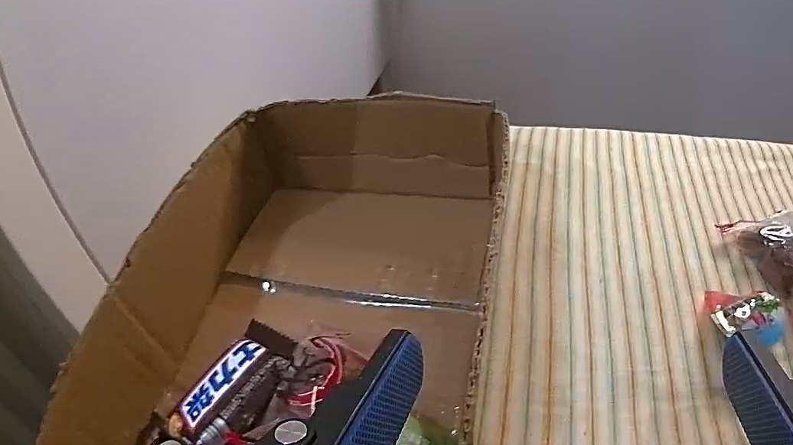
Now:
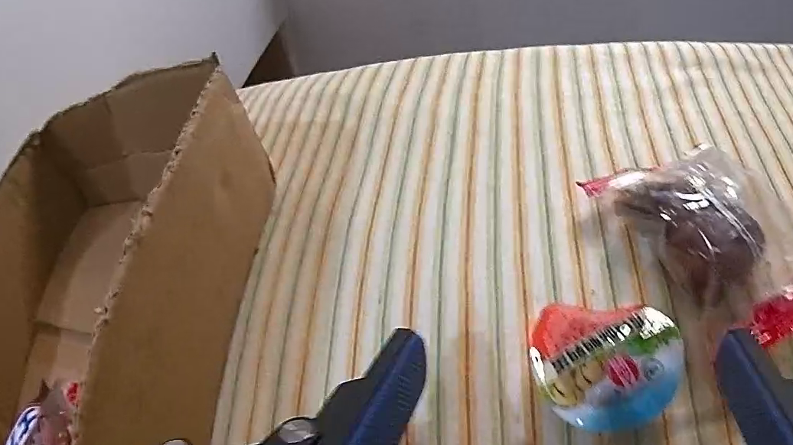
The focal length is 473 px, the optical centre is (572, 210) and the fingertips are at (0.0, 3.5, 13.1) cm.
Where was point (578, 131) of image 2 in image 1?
[706, 195]
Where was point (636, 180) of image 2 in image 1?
[750, 226]
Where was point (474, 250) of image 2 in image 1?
[655, 260]
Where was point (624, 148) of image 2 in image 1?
[734, 209]
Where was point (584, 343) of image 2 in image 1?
[735, 305]
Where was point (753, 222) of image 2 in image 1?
out of view
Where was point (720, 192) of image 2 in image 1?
out of view
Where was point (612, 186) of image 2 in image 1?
[735, 228]
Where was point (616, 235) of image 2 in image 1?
[736, 258]
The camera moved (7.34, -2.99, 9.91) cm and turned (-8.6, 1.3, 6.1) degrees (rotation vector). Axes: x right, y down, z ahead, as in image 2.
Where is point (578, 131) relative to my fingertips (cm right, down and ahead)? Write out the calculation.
Match in image 1: (706, 195)
Lens distortion: small
Without the rotation = (706, 195) rotated by (8.6, -1.3, -6.1) degrees = (691, 110)
Disparity in x = 691 - 578 = 113 px
Pixels from centre = 691 - 572 = 119 px
Depth = (focal length × move right - pixels from centre × move ahead) / disparity = (473 × 7.34 - 119 × 9.91) / 113 = (3471.82 - 1179.29) / 113 = 2292.53 / 113 = 20.3 cm
Right of the camera = (x - centre x) × depth / focal length = (578 - 572) × 20.3 / 473 = 0.3 cm
Down from the camera = (y - centre y) × depth / focal length = (131 - 210) × 20.3 / 473 = -3.4 cm
Offset = (right, down, depth) - fingertips = (0.3, -3.4, 20.3) - (0.0, 3.5, 13.1) = (0.3, -6.9, 7.2) cm
Between the fingers? no
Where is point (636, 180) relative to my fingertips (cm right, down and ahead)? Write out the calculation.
Match in image 1: (750, 226)
Lens distortion: too large to triangulate
Depth by eye ≈ 15.7 cm
Right of the camera = (x - centre x) × depth / focal length = (636 - 572) × 15.7 / 473 = 2.1 cm
Down from the camera = (y - centre y) × depth / focal length = (180 - 210) × 15.7 / 473 = -1.0 cm
Offset = (right, down, depth) - fingertips = (2.1, -1.0, 15.7) - (0.0, 3.5, 13.1) = (2.1, -4.5, 2.6) cm
Between the fingers? no
